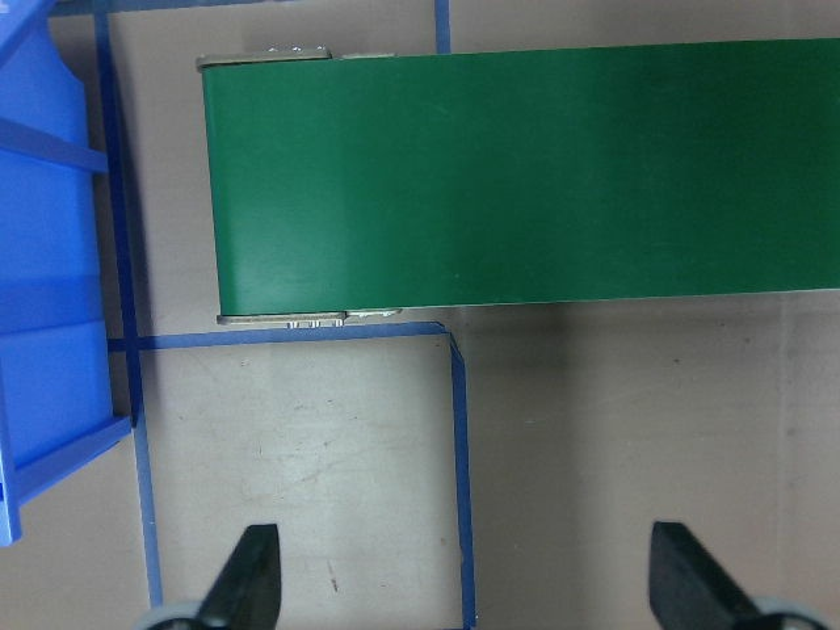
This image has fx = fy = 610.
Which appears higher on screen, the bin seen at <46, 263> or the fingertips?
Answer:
the bin seen at <46, 263>
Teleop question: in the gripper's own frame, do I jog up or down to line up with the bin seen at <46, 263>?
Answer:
up
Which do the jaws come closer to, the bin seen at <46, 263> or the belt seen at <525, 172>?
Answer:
the belt
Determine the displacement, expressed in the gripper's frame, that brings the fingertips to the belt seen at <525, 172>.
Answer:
right 4.8 cm; up 12.1 cm; forward 22.4 cm
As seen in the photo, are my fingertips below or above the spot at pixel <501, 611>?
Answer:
above
